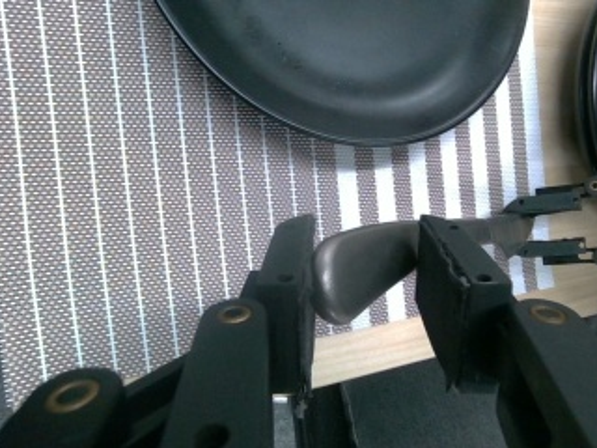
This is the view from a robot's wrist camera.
I want to know how far the dark handle located at (362, 271) is from the camera.
A. 6 centimeters
B. 23 centimeters
C. 9 centimeters
D. 15 centimeters
Answer: C
Tell me the distance from the viewpoint to the spot at (452, 256).
A. 8 centimeters
B. 4 centimeters
Answer: A
Of the spot at (254, 161) and the spot at (581, 266), which is a longer way from the camera?
A. the spot at (581, 266)
B. the spot at (254, 161)
Answer: A
Report the point-to-point distance between the dark handle located at (362, 271) and the spot at (208, 325).
A. 7 centimeters
B. 4 centimeters
C. 2 centimeters
D. 1 centimeter
Answer: B
Give me the depth of the spot at (127, 357).
A. 19 centimeters
B. 12 centimeters
Answer: A
How far into the scene is the spot at (208, 325), counting from the camera?
A. 2 centimeters
B. 4 centimeters
C. 7 centimeters
D. 3 centimeters
Answer: C
